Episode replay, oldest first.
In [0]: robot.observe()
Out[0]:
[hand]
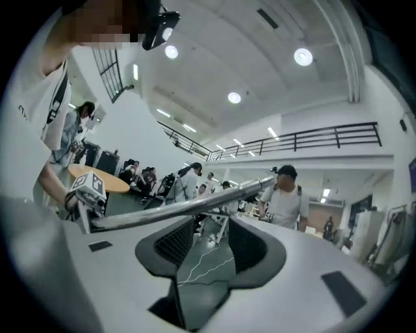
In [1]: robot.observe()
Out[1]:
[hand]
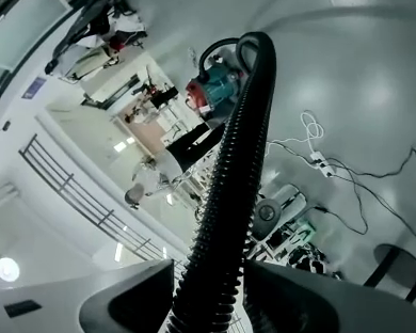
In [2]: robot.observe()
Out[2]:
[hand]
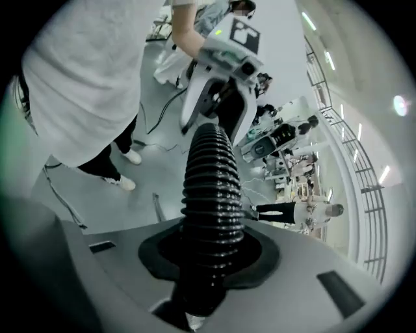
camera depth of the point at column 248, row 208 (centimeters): 217
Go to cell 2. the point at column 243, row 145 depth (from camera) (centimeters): 245
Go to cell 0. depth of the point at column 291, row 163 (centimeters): 239
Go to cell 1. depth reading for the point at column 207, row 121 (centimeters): 157
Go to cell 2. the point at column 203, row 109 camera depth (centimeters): 178
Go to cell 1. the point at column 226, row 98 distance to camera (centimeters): 147
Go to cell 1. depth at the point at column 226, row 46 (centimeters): 117
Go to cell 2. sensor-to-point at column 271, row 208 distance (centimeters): 183
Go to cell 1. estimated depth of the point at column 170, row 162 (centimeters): 197
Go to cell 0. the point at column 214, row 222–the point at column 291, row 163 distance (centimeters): 324
